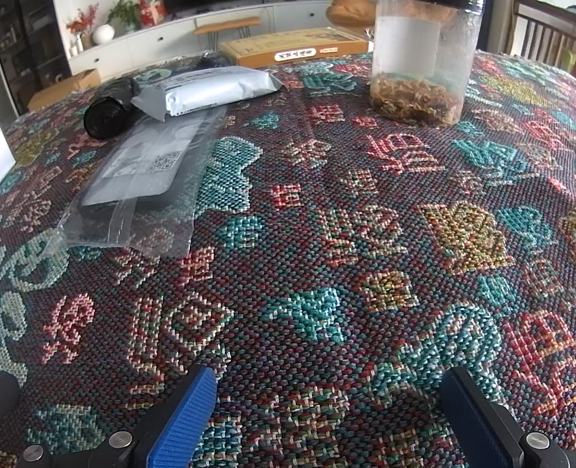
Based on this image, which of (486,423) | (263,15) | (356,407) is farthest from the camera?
(263,15)

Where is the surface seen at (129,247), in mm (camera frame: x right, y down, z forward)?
(-89, 5, 175)

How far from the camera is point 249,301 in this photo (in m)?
0.14

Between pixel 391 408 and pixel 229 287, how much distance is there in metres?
0.09

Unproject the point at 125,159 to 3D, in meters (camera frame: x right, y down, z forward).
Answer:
(-0.120, -0.058, 0.225)

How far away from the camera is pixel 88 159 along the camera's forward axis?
0.27 metres

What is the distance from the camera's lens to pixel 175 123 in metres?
0.26

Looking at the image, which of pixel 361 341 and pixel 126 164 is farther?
pixel 126 164

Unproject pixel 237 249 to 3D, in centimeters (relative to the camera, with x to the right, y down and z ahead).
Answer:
(-2.5, 0.7, 16.3)

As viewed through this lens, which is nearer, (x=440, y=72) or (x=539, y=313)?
(x=539, y=313)

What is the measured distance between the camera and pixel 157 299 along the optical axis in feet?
0.48

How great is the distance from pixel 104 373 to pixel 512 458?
150 millimetres

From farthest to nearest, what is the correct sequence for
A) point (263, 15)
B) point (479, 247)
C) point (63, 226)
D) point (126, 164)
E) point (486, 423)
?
point (263, 15)
point (126, 164)
point (63, 226)
point (479, 247)
point (486, 423)

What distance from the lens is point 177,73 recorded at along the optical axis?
1.368ft

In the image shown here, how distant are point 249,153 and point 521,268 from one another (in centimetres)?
18.2

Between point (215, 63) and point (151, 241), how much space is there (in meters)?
0.25

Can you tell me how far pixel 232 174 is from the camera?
0.688 feet

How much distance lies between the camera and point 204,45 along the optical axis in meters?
2.35

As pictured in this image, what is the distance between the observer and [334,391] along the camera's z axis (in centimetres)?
10.9

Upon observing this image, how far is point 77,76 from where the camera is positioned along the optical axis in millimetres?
2166

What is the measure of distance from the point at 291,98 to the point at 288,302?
21.9 cm

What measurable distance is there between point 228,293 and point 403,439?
9.4 cm

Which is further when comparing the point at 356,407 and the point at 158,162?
the point at 158,162
